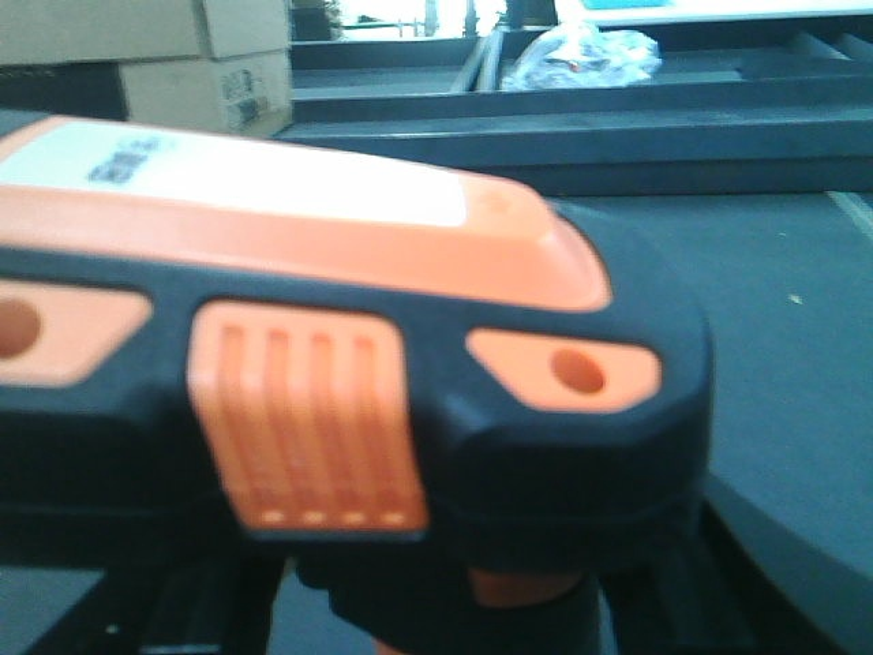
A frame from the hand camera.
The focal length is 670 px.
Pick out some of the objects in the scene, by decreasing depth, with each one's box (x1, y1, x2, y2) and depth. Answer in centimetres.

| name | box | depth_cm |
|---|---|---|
| clear plastic bag | [502, 22, 662, 90] | 139.0 |
| cardboard box | [0, 50, 292, 136] | 89.6 |
| cardboard box | [0, 0, 289, 66] | 77.8 |

